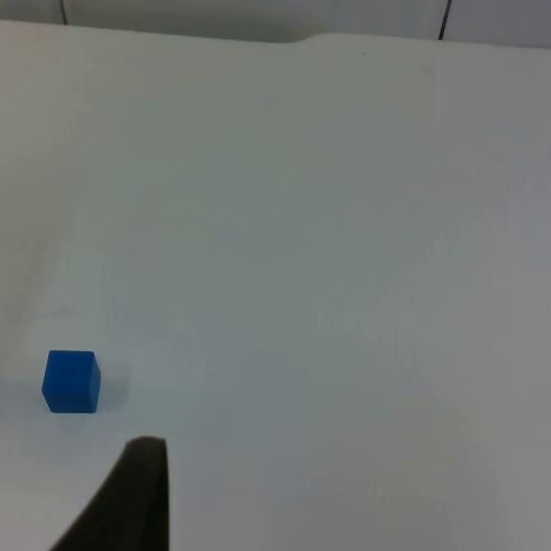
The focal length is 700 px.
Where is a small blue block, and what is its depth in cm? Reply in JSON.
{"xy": [70, 382], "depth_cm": 35.9}
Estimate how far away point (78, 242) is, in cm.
45.3
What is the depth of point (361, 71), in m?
0.561
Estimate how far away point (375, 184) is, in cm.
48.0
